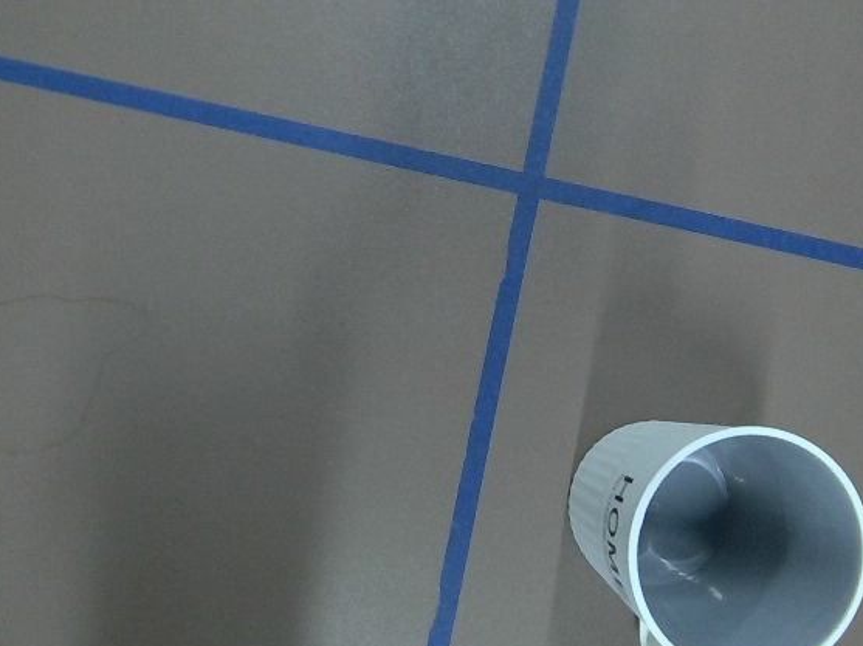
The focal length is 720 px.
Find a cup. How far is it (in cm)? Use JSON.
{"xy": [724, 575], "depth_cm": 30.4}
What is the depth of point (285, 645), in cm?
31.0
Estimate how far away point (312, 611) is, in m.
0.311
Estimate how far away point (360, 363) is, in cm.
31.3
